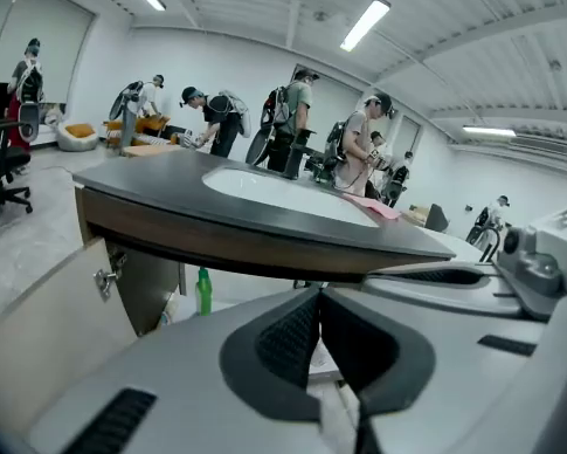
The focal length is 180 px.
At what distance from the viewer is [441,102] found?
221.5cm

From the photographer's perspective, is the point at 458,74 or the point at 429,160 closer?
the point at 458,74

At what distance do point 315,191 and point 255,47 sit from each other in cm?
403.0

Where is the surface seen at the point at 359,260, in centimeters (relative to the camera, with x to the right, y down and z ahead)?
(12.8, 6.0, 28.5)

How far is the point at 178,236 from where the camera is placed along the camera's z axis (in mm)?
235

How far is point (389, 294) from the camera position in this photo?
3.80 inches

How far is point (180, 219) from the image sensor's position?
0.225 m

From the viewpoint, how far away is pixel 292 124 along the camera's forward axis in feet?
5.091

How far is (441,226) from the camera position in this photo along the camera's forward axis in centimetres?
166.4

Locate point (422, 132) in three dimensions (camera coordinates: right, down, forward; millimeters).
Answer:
(3375, -2284, 3131)

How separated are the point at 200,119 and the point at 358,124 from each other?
3.322 m

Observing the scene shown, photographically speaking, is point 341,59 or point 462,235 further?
point 462,235

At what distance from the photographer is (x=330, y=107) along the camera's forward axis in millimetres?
3252

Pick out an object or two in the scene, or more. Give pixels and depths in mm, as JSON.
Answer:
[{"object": "green bottle", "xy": [204, 290], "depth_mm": 542}]

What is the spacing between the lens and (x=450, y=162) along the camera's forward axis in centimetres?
341.1

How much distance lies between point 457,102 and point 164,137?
5995 mm

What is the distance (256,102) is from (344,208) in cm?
366.9

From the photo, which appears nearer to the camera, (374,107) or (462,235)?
(374,107)
